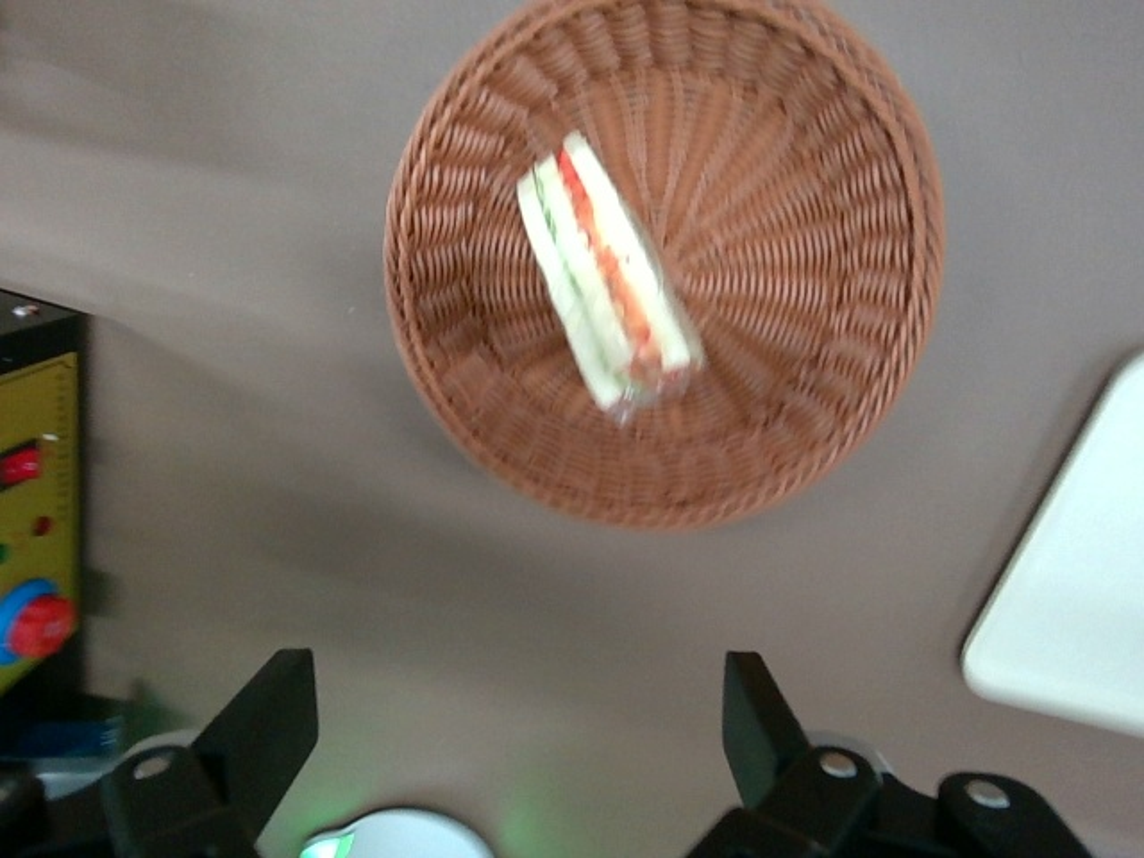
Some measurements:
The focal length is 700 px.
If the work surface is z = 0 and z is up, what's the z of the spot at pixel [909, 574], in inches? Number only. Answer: 0.0
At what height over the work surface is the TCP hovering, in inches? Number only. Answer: 11.7
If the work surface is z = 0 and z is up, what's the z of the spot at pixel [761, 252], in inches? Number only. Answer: 0.8
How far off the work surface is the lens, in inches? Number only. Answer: 16.9
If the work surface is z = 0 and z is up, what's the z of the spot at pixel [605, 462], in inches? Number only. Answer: 1.1
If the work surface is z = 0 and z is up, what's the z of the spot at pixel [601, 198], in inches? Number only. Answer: 3.0
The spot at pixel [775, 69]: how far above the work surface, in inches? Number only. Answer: 1.4
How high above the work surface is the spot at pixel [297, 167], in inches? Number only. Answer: 0.0
